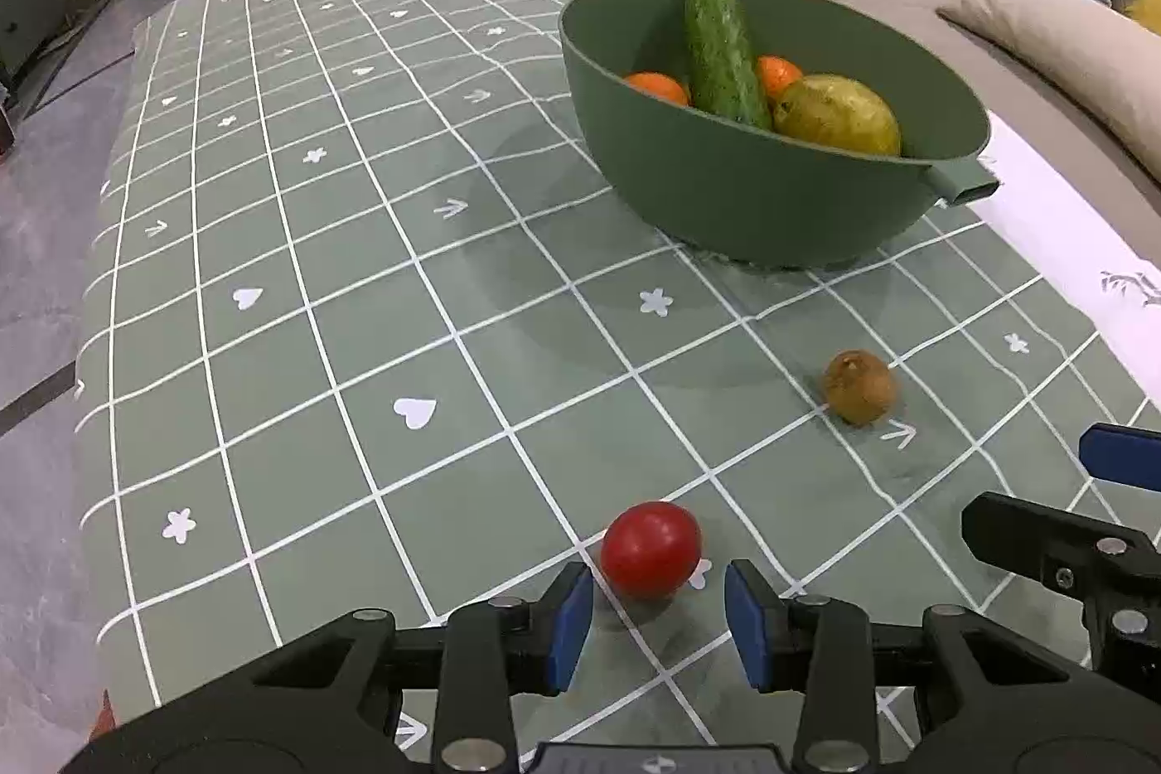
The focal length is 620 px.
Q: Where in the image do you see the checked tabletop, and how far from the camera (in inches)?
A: (322, 338), 8 inches
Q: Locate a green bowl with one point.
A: (737, 197)
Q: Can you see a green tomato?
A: No.
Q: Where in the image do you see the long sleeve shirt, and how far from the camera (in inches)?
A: Not in the image.
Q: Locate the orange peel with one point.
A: Orange peel not found.
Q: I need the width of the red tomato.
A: 1 inch.
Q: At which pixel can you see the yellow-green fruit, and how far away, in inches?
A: (837, 113), 10 inches
